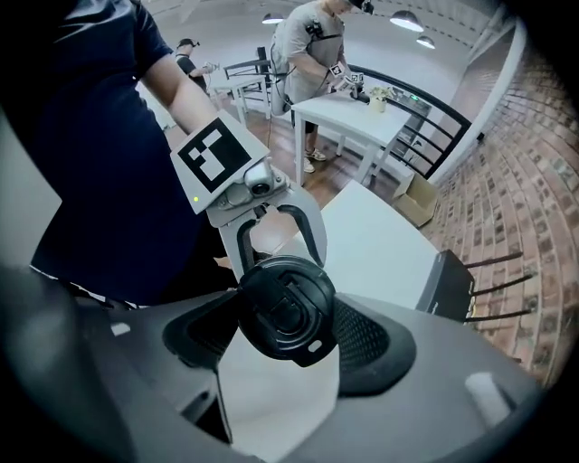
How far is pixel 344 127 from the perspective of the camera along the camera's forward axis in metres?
0.573

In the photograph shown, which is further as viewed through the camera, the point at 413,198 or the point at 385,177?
the point at 385,177

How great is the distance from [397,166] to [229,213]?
1.898 meters

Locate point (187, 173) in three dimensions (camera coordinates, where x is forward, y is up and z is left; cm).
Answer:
(10.7, 5.1, 9.5)

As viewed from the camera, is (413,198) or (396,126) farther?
(413,198)

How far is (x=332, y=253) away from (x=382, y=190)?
1347mm

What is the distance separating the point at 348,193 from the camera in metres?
0.378

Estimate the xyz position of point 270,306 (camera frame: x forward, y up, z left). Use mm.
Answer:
(98, -62, 14)

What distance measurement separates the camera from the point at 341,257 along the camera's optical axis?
0.305 m

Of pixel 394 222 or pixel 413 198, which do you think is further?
pixel 413 198

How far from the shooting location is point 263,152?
0.387ft

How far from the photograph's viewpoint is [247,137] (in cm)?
11.1

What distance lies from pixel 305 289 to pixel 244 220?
3.92 inches

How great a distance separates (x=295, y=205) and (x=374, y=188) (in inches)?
56.99

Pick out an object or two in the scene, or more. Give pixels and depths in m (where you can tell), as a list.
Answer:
- black lid [285,308]: 0.097 m
- white desk [380,245]: 0.308 m
- router [448,285]

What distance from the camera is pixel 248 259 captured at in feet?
0.566

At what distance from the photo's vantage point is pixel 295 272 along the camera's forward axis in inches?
4.05

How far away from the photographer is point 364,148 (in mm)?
1391
